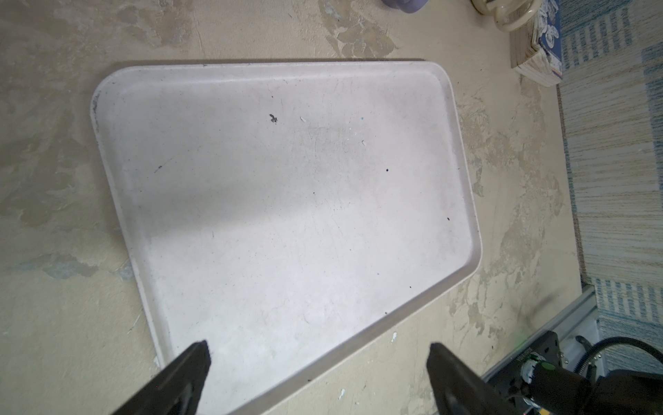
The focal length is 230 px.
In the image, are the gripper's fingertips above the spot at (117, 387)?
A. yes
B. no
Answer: A
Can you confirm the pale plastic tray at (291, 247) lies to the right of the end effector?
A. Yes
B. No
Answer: B
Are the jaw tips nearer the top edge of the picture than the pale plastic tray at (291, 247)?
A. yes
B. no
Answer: B
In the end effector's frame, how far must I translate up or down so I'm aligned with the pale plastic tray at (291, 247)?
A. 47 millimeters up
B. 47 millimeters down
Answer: B
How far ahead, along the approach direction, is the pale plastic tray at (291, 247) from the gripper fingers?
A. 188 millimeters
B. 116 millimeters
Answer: B
